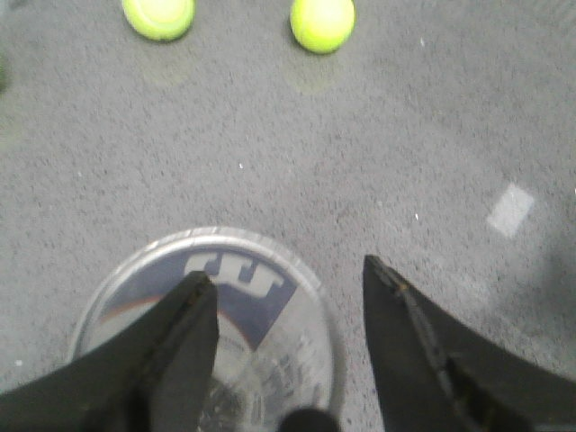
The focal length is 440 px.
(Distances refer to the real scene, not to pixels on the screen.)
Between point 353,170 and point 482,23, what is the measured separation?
276 millimetres

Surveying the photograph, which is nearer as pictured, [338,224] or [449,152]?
[338,224]

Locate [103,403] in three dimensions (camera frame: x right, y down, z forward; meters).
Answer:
(-0.026, 0.029, 0.062)

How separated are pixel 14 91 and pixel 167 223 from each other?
192 millimetres

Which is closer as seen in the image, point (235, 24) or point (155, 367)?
point (155, 367)

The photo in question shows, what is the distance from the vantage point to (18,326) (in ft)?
1.01

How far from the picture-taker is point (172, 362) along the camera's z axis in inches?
3.31

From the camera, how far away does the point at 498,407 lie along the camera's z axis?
6.3cm

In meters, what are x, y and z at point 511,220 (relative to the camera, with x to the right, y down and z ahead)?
(0.201, 0.022, 0.401)

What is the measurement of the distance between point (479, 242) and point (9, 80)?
44.4cm

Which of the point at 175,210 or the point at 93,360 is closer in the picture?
the point at 93,360

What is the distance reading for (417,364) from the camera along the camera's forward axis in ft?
0.28

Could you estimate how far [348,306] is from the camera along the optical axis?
344mm

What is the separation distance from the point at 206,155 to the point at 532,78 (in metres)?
0.37

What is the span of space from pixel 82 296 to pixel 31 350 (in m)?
0.05

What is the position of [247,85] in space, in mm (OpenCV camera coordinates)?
(-41, -110, 437)

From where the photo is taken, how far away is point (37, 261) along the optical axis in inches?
13.03

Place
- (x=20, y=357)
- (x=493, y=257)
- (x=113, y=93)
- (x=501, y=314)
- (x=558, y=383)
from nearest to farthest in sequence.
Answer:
(x=558, y=383) → (x=20, y=357) → (x=501, y=314) → (x=493, y=257) → (x=113, y=93)

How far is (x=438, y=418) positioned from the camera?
3.03 inches

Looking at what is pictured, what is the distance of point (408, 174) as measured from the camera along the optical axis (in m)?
0.41

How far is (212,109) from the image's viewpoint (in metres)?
0.42

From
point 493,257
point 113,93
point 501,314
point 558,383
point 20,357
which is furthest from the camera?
point 113,93

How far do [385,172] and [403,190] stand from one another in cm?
2.3
